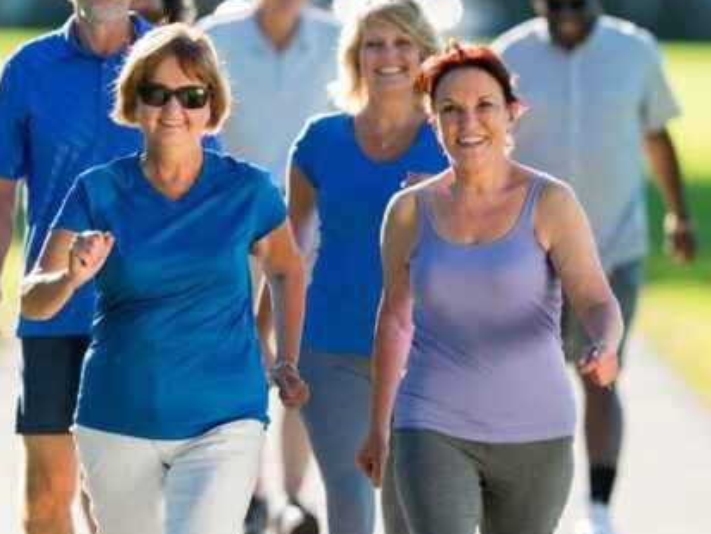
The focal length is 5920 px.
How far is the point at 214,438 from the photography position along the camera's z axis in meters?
11.8

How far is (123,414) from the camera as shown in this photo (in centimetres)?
1180

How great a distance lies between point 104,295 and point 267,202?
1.41 feet

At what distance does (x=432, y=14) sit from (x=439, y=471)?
2.60 metres

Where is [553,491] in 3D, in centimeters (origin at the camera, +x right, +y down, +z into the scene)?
(40, 46, 1201)

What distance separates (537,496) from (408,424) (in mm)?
301

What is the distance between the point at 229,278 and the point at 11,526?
672cm

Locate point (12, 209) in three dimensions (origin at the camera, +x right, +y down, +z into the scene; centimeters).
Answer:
(-84, -14, 1450)

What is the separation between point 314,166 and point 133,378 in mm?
2489

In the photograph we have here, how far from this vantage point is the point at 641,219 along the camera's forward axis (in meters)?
18.5

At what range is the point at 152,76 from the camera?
39.0ft

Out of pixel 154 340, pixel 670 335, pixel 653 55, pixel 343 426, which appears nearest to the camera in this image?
pixel 154 340

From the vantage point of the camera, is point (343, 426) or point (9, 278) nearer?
point (343, 426)

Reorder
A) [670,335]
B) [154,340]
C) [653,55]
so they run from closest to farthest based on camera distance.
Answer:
1. [154,340]
2. [653,55]
3. [670,335]

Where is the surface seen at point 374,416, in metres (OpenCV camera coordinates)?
(0.04, 0.31, 12.43)

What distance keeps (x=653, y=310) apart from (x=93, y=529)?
21273mm

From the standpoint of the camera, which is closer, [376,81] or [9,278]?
[376,81]

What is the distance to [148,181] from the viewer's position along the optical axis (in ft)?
39.2

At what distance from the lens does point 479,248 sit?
11811mm

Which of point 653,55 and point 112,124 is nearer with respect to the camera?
point 112,124

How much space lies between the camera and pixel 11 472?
2088cm

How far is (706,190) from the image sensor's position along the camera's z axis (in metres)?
61.9

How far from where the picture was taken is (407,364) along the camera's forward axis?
12.1m
